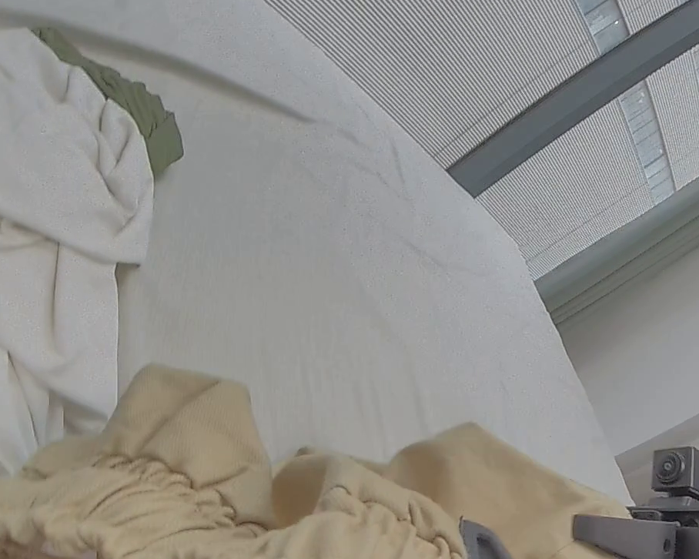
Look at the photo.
From the camera's viewpoint, the closer of the spot at pixel (554, 244) and the spot at pixel (93, 279) is the spot at pixel (93, 279).
The direct distance between the spot at pixel (396, 366) and the spot at pixel (554, 244) works out to 159.3 centimetres.
Comparing how far the spot at pixel (428, 18) and the spot at pixel (583, 256) are from the camera, the farther is the spot at pixel (583, 256).
Between the spot at pixel (396, 366) and the spot at pixel (664, 185), the more distant from the lens is the spot at pixel (664, 185).
The distance from the camera to the spot at pixel (683, 104) is 118.6 centimetres.
The spot at pixel (683, 104) and the spot at pixel (583, 256) sit about 81.4 centimetres from each other.
